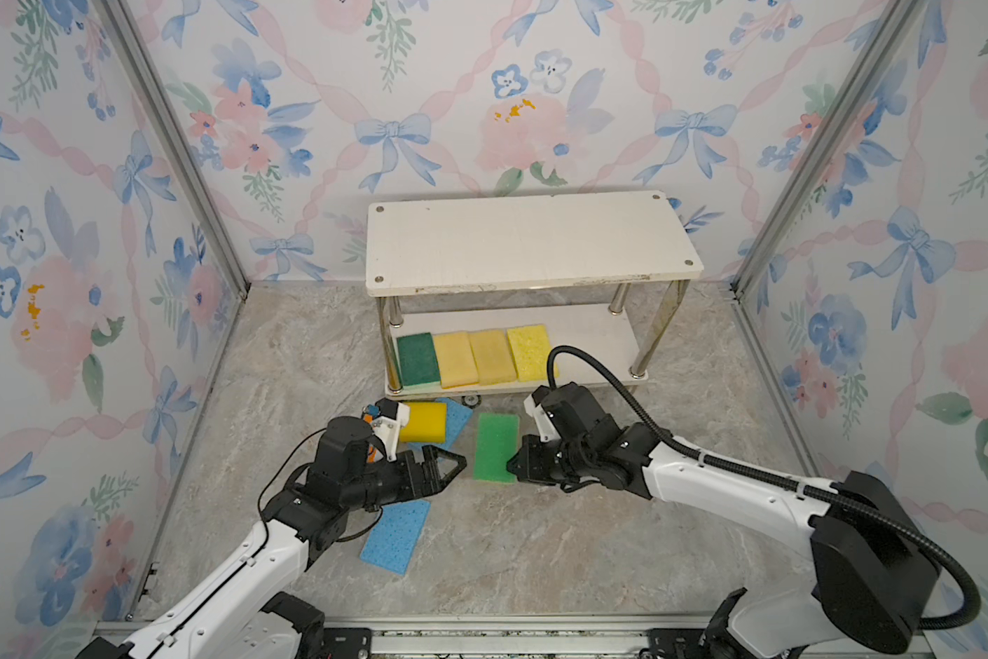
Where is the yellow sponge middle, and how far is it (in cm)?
(494, 364), 99.0 cm
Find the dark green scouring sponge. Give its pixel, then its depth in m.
(416, 354), 0.999 m
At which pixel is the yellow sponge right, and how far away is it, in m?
(458, 366), 0.984 m
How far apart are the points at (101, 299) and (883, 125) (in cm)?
127.0
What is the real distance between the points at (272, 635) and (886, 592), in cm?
61.5
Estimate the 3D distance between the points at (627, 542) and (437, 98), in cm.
83.3
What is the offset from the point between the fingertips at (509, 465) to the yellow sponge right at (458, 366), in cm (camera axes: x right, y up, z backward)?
-8.3, 15.5, -13.5
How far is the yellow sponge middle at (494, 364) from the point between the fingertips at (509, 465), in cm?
21.2
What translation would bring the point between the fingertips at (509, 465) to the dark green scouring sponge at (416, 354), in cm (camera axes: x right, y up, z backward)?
-16.3, 17.7, -15.0
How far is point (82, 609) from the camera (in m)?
0.75
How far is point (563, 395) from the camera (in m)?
0.68
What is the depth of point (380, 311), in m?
0.79
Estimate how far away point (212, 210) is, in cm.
108.5
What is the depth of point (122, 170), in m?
0.84
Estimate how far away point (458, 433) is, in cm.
97.9
